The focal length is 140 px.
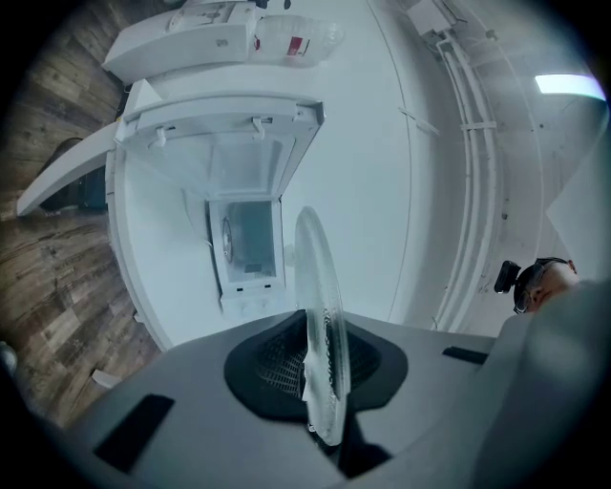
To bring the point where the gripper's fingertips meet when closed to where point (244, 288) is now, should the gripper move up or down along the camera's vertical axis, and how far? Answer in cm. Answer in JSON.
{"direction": "down", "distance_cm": 12.2}

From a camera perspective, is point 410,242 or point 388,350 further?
point 410,242

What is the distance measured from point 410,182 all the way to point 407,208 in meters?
0.239

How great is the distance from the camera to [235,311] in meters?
0.469

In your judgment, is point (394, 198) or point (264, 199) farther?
point (394, 198)

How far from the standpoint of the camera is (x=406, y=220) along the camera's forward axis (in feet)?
3.598

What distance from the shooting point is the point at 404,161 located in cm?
99.1

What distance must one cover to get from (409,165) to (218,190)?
55.84 inches

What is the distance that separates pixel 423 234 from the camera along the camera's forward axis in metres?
1.231

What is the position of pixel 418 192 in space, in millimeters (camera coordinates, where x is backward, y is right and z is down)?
(-1107, 1044, -465)

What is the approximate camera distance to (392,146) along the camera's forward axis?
0.925 m

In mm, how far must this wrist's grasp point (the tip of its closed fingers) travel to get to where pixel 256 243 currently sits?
489

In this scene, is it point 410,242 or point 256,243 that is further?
point 410,242

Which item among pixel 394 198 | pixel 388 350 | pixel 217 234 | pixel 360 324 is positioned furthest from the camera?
pixel 394 198

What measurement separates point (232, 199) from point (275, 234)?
204mm

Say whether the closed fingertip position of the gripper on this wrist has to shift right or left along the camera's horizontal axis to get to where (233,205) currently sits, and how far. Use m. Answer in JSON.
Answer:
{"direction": "left", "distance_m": 0.289}

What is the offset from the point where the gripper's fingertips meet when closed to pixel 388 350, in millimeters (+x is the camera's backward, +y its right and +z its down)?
(55, 32, 0)

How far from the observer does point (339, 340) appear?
0.079m

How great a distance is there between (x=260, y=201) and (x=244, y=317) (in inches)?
17.43

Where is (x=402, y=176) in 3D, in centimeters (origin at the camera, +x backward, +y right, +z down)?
(-100.4, 79.3, -54.7)

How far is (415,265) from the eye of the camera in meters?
1.275

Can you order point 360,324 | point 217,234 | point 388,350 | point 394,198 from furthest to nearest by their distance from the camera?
point 394,198 > point 217,234 > point 360,324 > point 388,350

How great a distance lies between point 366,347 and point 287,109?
238 millimetres

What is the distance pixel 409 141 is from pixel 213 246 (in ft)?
5.376

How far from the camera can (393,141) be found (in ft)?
3.023

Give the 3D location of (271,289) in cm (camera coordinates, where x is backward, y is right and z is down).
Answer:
(-52.4, -13.2, 18.1)

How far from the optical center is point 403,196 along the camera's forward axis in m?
1.041
